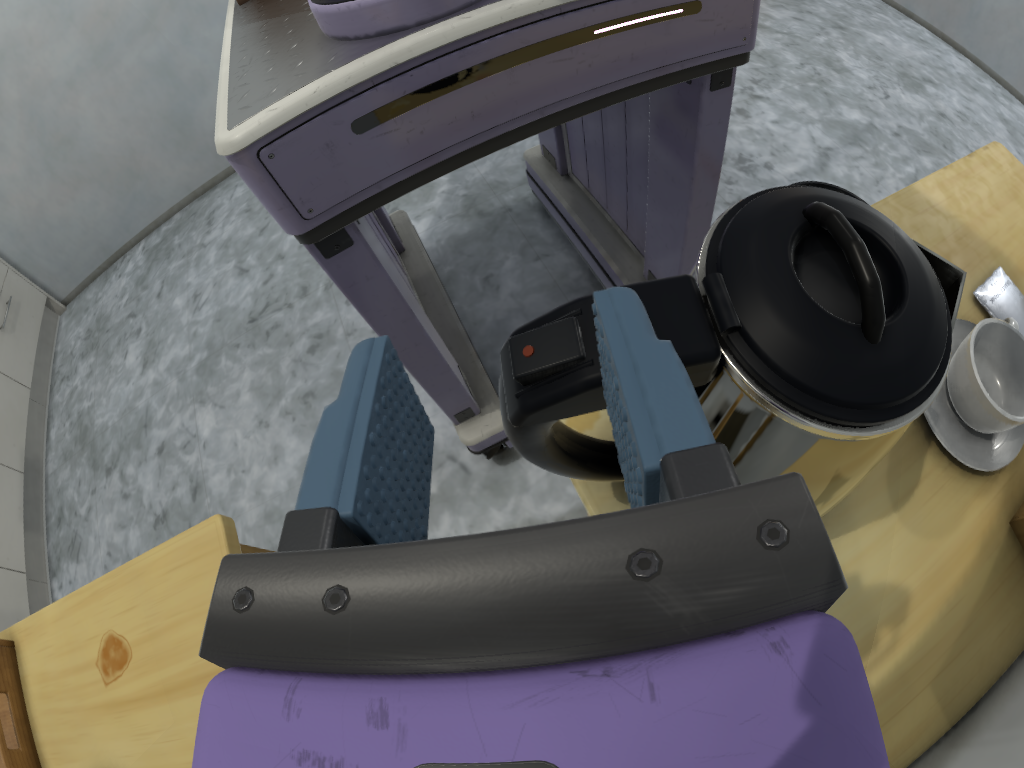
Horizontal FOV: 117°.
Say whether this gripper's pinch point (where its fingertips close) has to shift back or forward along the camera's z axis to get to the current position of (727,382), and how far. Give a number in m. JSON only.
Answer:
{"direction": "forward", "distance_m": 0.036}

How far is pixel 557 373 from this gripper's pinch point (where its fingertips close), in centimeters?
4.5

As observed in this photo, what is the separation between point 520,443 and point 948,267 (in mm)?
214

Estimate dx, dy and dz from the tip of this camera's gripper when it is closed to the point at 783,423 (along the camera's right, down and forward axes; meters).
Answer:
(0.096, 0.018, 0.023)

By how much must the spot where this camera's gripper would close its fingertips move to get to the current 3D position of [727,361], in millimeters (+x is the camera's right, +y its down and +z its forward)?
(75, -3, 28)

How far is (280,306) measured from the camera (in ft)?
4.959

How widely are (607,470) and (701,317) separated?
0.163 m

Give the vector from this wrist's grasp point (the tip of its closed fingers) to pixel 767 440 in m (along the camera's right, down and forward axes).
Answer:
(0.096, 0.025, 0.035)

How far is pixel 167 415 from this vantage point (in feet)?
4.713

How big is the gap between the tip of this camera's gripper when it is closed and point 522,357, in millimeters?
45

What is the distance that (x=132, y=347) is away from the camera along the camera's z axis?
5.328 ft

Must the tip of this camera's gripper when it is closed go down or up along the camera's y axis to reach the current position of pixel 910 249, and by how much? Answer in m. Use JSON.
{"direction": "up", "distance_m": 0.048}

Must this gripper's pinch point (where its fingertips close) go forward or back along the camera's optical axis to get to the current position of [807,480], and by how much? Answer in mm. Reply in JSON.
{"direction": "forward", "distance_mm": 44}

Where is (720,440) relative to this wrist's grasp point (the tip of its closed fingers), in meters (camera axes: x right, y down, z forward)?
(0.086, 0.027, 0.058)

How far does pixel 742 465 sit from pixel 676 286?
0.079 m

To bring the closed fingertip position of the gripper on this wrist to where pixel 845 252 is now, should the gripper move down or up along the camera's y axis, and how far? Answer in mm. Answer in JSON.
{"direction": "up", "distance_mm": 39}

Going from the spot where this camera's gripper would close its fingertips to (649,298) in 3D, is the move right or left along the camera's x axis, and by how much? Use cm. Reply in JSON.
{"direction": "right", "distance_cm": 5.0}

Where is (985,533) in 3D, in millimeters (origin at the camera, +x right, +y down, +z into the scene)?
(396, 125, 271)

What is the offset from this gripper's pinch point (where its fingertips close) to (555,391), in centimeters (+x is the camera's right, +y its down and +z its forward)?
(1.7, 0.7, 4.1)

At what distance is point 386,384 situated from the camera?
11.2 centimetres
